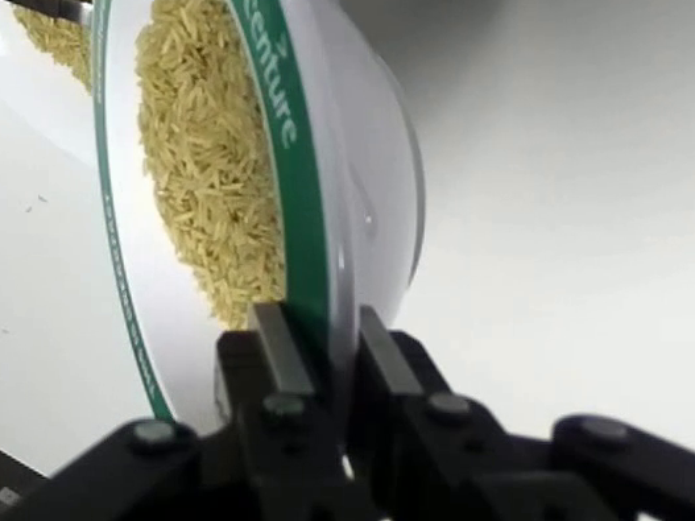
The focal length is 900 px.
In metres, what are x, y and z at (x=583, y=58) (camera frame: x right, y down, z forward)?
(0.086, -0.077, 0.372)

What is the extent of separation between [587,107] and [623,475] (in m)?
0.278

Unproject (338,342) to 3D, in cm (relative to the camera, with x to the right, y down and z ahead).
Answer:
(-0.2, 1.3, 15.0)

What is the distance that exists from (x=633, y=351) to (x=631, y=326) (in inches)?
0.52

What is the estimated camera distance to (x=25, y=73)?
464 millimetres

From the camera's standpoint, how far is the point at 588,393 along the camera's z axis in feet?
1.500

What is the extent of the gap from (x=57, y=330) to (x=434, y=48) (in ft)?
1.184

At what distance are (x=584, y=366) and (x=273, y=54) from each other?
0.331 m

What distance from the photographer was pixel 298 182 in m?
0.151

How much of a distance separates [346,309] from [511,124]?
0.869 feet

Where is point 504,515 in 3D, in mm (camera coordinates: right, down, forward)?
(16, 27, 101)

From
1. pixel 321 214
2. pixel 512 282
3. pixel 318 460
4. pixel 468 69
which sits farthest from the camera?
pixel 512 282

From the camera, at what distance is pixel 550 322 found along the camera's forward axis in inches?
17.46

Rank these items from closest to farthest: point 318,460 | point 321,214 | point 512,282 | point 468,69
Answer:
point 318,460 < point 321,214 < point 468,69 < point 512,282

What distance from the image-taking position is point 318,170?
0.144m

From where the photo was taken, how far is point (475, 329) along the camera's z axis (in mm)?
464

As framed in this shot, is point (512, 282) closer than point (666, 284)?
No

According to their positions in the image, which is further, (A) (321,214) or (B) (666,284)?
(B) (666,284)

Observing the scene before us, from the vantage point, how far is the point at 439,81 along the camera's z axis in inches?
15.74

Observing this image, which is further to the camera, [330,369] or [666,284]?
[666,284]

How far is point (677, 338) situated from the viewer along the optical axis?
0.422 m

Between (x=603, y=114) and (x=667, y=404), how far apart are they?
0.465ft

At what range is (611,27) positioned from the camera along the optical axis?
0.362 meters
